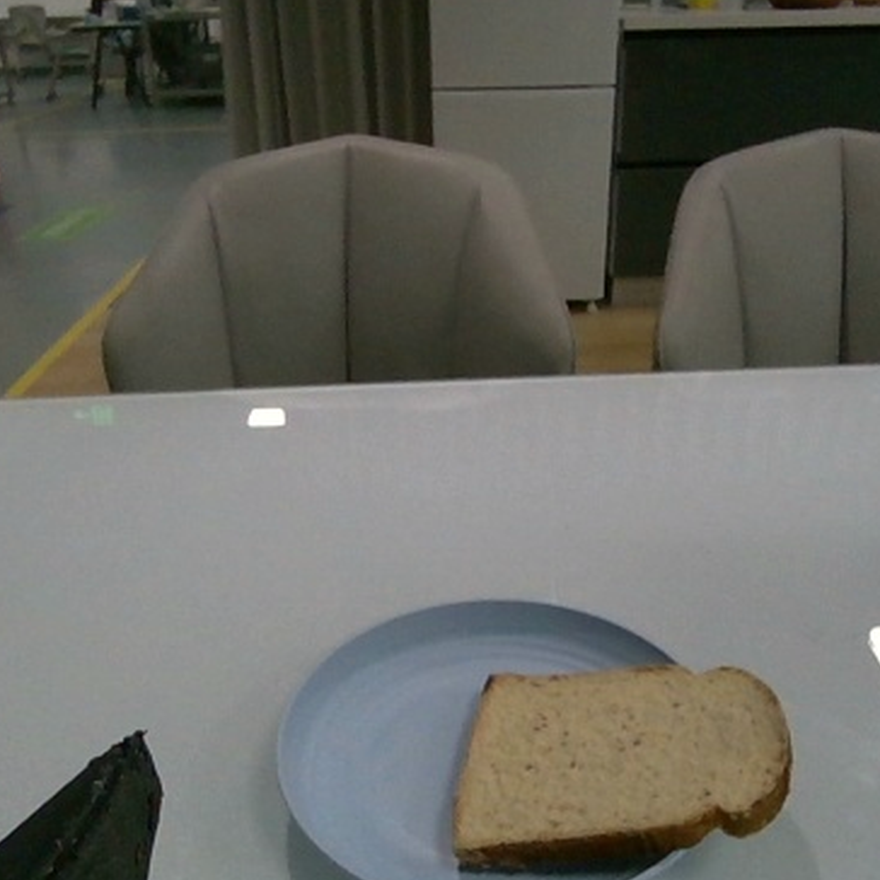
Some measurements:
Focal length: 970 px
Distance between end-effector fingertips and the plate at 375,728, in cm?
approx. 37.6 centimetres
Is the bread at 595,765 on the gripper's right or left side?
right
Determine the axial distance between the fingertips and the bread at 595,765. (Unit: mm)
approx. 221 millimetres
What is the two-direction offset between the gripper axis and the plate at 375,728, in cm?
left by 3.6 centimetres; down by 25.0 centimetres
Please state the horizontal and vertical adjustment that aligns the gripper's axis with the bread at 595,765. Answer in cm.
right by 6.0 centimetres; down by 22.0 centimetres
